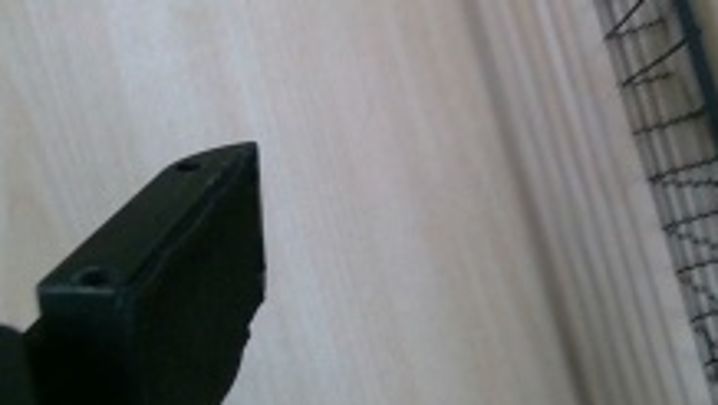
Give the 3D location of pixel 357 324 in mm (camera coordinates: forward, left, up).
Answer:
(205, 0, -33)

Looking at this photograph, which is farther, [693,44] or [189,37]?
[189,37]

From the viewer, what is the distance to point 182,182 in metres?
0.09

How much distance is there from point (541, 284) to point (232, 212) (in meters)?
0.13

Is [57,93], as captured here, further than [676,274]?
Yes

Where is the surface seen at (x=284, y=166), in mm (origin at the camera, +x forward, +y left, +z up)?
(207, 20, 11)

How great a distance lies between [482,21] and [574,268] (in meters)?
0.07

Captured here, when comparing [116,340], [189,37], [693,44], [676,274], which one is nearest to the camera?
[116,340]

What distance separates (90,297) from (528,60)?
153 mm

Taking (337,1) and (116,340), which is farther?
(337,1)

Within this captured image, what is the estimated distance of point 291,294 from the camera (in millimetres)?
208

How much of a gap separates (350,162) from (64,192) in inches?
3.26

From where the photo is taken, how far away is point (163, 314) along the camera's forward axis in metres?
0.07

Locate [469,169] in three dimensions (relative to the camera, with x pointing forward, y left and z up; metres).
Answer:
(0.198, -0.031, 0.009)

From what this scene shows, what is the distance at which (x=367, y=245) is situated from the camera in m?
0.20

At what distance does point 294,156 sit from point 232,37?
0.04 m

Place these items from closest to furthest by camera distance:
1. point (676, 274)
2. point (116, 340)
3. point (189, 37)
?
point (116, 340) → point (676, 274) → point (189, 37)

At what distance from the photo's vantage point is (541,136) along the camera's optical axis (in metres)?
0.20

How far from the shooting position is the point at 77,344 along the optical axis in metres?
0.07

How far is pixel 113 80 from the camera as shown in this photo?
0.703 ft

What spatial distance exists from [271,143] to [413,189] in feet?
0.14

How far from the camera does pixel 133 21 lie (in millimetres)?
213

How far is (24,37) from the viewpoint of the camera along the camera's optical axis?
0.715 ft
